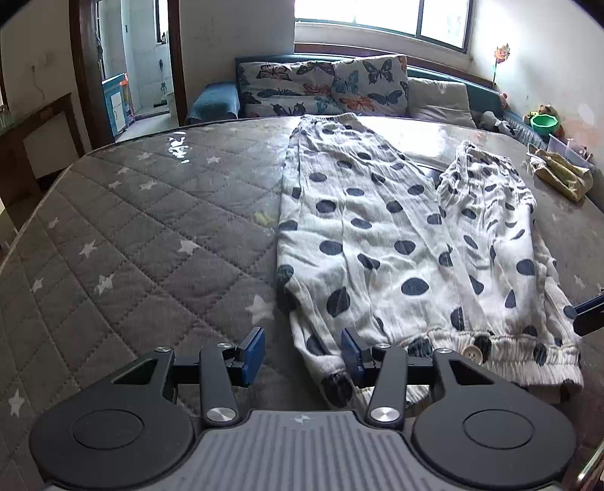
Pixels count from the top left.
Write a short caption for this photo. A robot gripper reaches toward a spotted garment laid out on a quilted, star-patterned surface in a bright room.
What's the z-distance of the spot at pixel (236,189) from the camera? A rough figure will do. 307 mm
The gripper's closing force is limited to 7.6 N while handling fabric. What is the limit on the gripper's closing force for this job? 7.6 N
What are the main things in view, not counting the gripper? Spotted garment, quilted star-patterned cover, sofa, cushions, window, doorway
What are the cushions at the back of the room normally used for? Leaning on or resting against
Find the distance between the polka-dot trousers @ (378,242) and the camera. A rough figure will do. 245 mm
